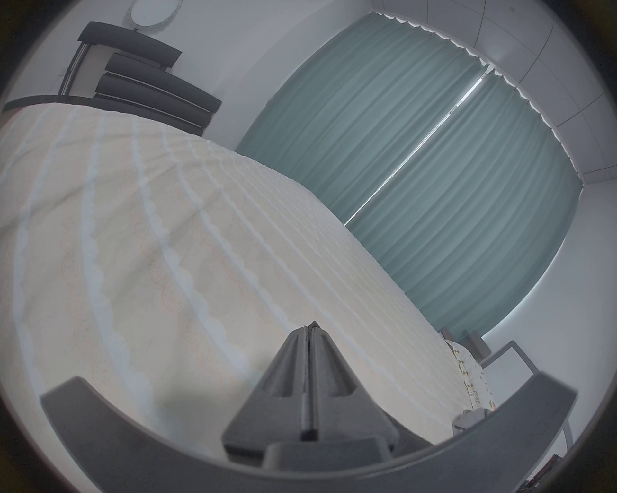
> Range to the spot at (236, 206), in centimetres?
Roughly 29.9 centimetres from the viewpoint.
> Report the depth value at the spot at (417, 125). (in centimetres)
The spot at (417, 125) sits about 104.4 centimetres away.
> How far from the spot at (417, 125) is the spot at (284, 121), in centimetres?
They're about 129.5 centimetres apart.
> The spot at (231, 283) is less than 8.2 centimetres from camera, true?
no
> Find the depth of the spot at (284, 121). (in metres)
Looks like 1.517 metres.
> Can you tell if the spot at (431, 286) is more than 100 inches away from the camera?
no
